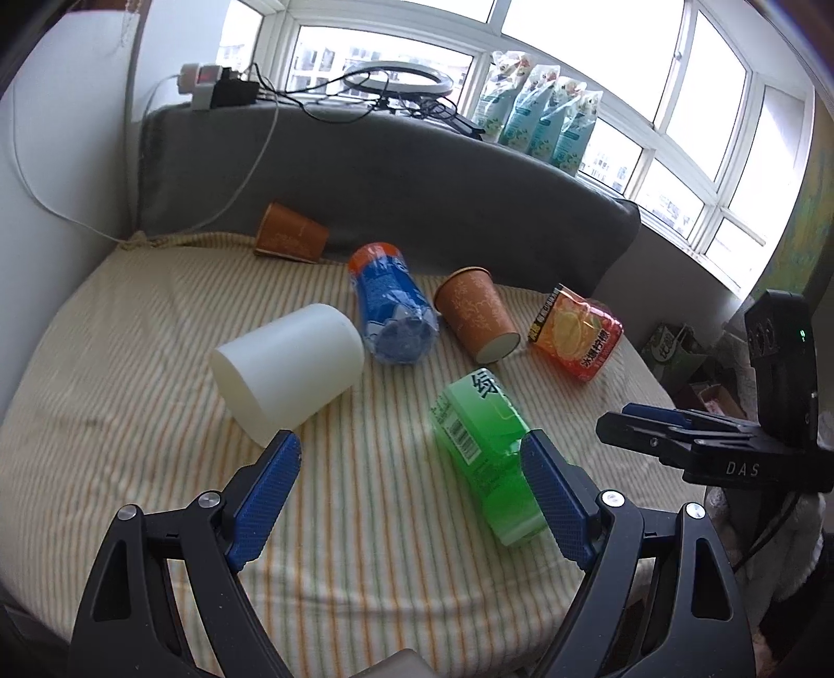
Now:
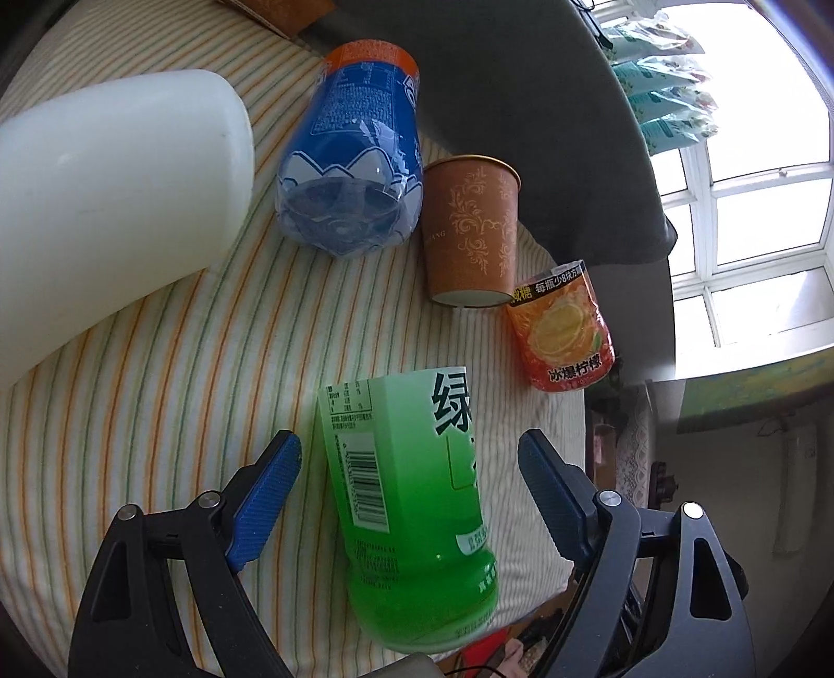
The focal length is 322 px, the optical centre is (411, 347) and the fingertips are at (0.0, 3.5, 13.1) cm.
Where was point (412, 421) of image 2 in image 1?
[465, 399]
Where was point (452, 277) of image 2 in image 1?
[477, 343]
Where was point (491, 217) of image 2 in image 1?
[478, 300]
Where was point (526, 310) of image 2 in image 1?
[543, 337]
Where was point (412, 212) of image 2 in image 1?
[432, 321]
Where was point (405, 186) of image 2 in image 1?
[421, 312]
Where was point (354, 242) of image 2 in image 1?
[417, 350]
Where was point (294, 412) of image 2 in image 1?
[423, 437]
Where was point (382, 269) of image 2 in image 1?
[441, 360]
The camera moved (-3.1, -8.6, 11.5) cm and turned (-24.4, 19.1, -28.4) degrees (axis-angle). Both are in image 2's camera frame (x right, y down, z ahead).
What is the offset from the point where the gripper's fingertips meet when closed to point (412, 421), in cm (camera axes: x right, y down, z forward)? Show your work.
In image 1: (465, 399)
Lens distortion: small
Corrected for the turn = (465, 399) rotated by (24.4, -19.1, 28.4) degrees = (362, 257)
Parallax in y = 257 - 421 = -164 px
Pixels from centre = 257 - 347 = -90 px
Depth = (focal length * move down - pixels from centre * move ahead) / parallax = (322 * (-8.6) - (-90) * 11.5) / (-164) = (-2769.2 - (-1035)) / (-164) = -1734.2 / (-164) = 10.6 cm
Right of the camera = (x - centre x) * depth / focal length = (412 - 411) * 10.6 / 322 = 0.0 cm
Down from the camera = (y - centre y) * depth / focal length = (421 - 347) * 10.6 / 322 = 2.4 cm
Offset = (right, down, depth) - fingertips = (0.0, 2.4, 10.6) - (0.0, 3.5, 13.1) = (0.0, -1.1, -2.5) cm
Between the fingers? maybe
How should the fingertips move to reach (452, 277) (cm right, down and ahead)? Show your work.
In image 1: (477, 343)
Lens distortion: small
Corrected for the turn = (477, 343) rotated by (24.4, -19.1, 28.4) degrees = (402, 210)
Parallax in y = 210 - 277 = -67 px
Pixels from centre = 210 - 347 = -137 px
Depth = (focal length * move down - pixels from centre * move ahead) / parallax = (322 * (-8.6) - (-137) * 11.5) / (-67) = (-2769.2 - (-1575.5)) / (-67) = -1193.7 / (-67) = 17.8 cm
Right of the camera = (x - centre x) * depth / focal length = (452 - 411) * 17.8 / 322 = 2.3 cm
Down from the camera = (y - centre y) * depth / focal length = (277 - 347) * 17.8 / 322 = -3.9 cm
Offset = (right, down, depth) - fingertips = (2.3, -3.9, 17.8) - (0.0, 3.5, 13.1) = (2.3, -7.4, 4.7) cm
Between the fingers? no
